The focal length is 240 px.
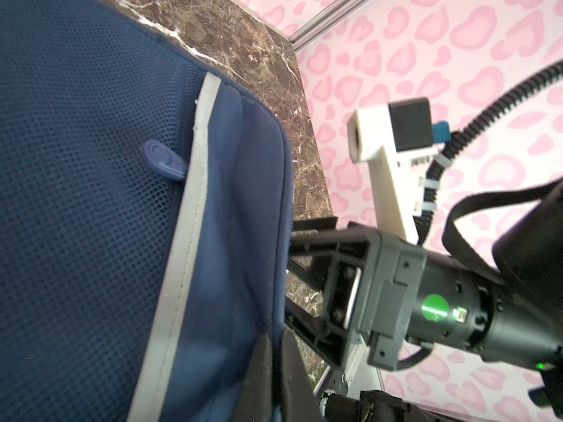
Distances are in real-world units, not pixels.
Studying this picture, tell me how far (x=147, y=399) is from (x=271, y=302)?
0.054 m

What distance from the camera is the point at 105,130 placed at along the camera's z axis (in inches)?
3.43

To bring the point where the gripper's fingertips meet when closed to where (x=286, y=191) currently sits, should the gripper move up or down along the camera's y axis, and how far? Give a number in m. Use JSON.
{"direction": "up", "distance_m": 0.059}

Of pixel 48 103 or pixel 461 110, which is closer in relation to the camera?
pixel 48 103

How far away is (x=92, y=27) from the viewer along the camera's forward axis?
0.094m

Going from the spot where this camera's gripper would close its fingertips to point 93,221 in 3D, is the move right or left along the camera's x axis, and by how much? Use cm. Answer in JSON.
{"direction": "left", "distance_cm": 6.1}

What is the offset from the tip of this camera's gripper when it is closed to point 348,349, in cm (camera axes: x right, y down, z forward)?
(3.6, 1.2, 2.2)

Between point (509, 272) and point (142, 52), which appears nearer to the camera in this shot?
point (142, 52)

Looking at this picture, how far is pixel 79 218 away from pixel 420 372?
85.3cm

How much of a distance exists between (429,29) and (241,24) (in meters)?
0.412

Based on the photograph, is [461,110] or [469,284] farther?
[461,110]

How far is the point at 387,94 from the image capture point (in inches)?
23.45

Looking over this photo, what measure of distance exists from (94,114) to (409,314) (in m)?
0.162

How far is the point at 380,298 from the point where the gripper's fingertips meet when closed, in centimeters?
5.8

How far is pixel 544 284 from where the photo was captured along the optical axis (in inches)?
4.93

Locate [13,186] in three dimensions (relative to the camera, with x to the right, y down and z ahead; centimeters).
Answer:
(-8.0, -0.7, 6.8)

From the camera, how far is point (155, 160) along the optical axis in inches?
3.65

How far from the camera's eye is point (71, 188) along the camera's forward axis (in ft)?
0.250

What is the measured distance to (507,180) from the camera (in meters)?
0.510

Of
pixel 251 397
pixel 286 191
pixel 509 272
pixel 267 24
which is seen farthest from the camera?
pixel 267 24

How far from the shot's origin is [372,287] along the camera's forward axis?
0.114m

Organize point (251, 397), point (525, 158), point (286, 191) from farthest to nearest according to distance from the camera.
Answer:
point (525, 158)
point (286, 191)
point (251, 397)

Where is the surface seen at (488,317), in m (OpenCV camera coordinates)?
(0.122, 0.059, 0.144)

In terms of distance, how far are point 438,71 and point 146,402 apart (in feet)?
2.298

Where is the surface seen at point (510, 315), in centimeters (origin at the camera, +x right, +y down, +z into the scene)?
(13.4, 5.7, 14.2)

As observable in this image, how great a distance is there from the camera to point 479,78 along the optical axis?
503mm
